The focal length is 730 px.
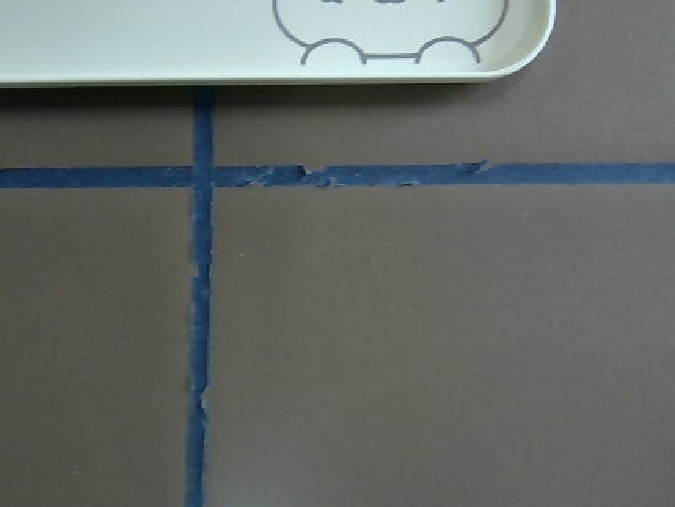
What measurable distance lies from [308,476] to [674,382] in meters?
0.175

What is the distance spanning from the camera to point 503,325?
0.342 meters

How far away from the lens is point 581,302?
0.344 meters

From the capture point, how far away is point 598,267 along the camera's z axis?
1.136 ft

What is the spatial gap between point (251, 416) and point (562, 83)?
0.216 metres

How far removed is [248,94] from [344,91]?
4.6 centimetres

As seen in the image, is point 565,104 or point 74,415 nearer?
point 74,415

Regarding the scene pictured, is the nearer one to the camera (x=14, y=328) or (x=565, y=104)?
(x=14, y=328)

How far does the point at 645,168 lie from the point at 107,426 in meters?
0.280

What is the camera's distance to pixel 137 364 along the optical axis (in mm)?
333

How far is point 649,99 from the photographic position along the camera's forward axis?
356 mm

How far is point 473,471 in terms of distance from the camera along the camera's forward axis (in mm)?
334

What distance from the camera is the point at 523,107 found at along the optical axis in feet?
1.157

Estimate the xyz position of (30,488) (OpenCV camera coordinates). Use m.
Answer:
(-0.141, 0.108, 0.325)

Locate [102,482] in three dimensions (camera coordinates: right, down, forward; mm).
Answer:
(-108, 105, 326)

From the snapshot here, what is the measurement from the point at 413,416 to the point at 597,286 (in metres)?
0.106

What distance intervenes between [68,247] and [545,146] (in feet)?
0.757

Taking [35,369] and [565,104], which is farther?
[565,104]

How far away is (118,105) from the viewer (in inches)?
13.57

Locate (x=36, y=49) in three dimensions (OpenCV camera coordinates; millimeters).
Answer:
(-143, -97, 343)

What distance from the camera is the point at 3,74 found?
13.39 inches
